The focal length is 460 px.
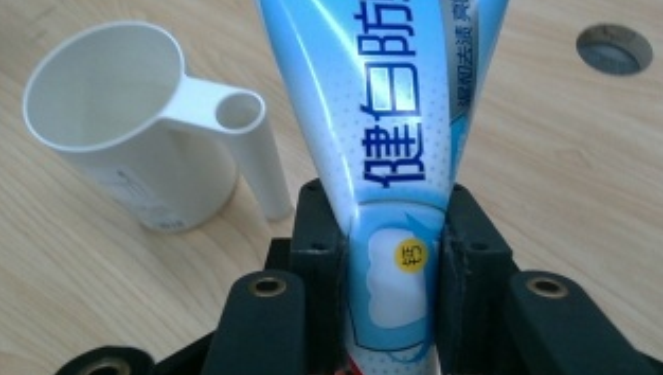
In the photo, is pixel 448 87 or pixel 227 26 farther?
pixel 227 26

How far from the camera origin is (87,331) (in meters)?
0.254

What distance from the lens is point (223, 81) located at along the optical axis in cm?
33.2

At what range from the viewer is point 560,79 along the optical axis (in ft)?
0.997

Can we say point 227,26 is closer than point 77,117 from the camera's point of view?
No

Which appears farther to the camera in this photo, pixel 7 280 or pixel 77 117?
pixel 7 280

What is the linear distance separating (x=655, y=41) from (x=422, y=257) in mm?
330

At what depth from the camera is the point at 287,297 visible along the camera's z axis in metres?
0.069

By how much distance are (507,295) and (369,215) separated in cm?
2.6

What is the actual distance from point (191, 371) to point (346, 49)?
58 millimetres

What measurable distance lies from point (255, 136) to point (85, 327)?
15.6 cm

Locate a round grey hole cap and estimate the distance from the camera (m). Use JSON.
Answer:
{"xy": [615, 49], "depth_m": 0.312}

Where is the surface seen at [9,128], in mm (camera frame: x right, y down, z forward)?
(-230, -43, 332)

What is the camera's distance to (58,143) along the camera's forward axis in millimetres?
218

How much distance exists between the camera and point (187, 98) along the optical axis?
0.197 meters

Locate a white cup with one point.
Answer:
(130, 130)

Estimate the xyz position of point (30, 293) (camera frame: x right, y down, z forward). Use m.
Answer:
(-0.173, 0.061, 0.268)

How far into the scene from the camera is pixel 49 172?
1.012ft

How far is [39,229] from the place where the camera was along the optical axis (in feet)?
0.944
